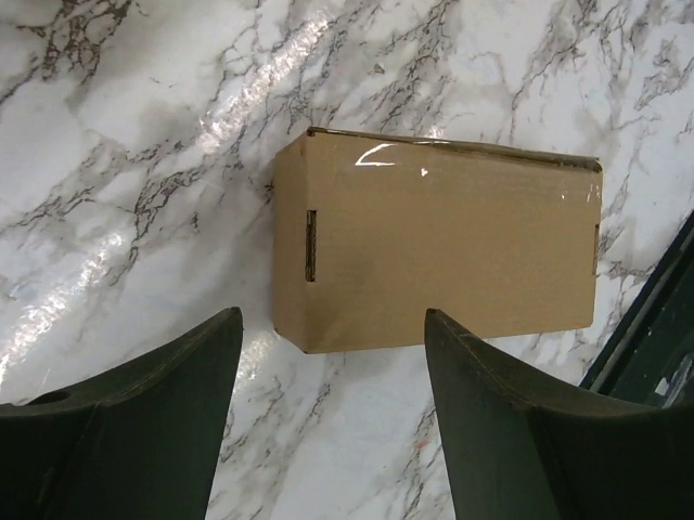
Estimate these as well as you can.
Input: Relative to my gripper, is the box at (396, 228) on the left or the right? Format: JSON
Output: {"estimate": "right"}
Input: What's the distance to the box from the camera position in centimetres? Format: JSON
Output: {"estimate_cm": 19.1}
